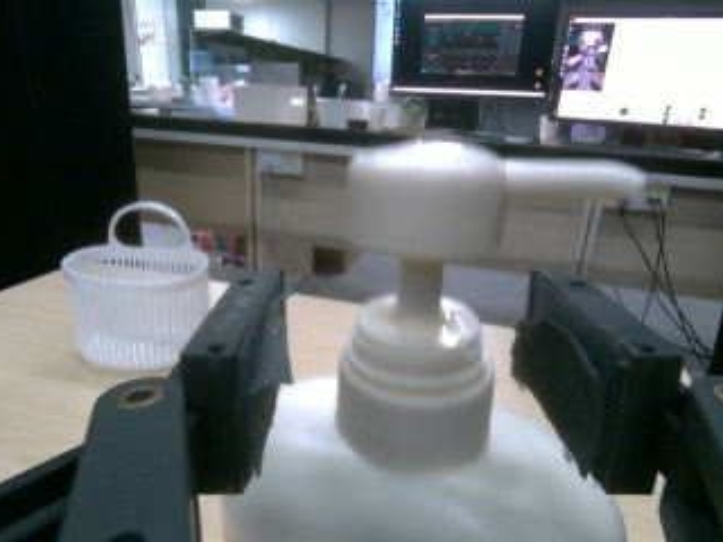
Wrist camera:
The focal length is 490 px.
Q1. Depth reading at the spot at [57, 98]? Round it.
A1. 1.4m

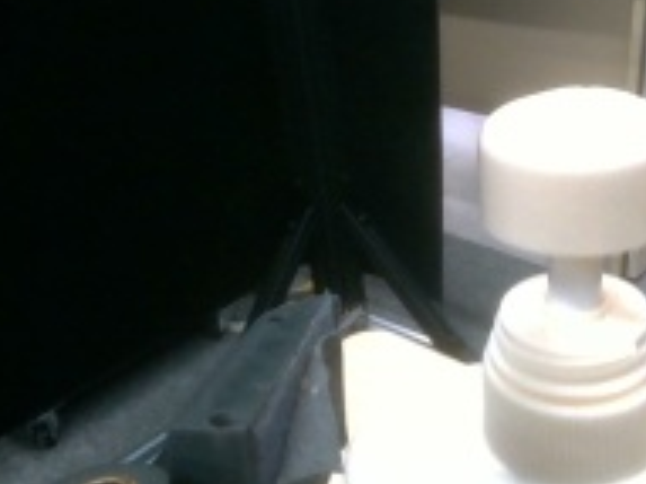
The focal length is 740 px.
Q2. Depth reading at the spot at [140, 225]? Round it.
A2. 1.4m

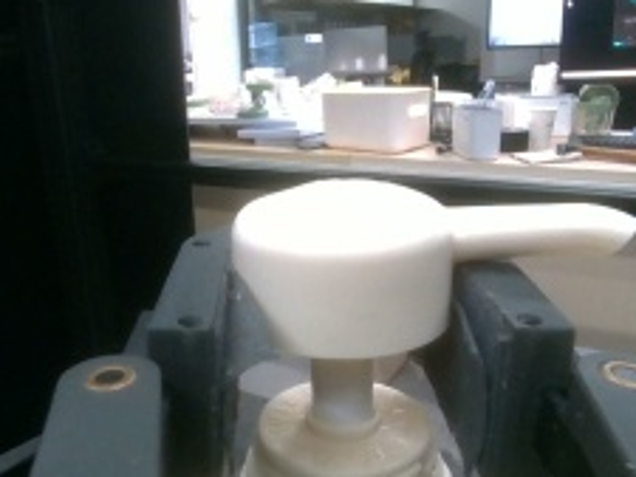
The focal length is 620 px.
Q3. Depth reading at the spot at [173, 119]? Round it.
A3. 1.2m

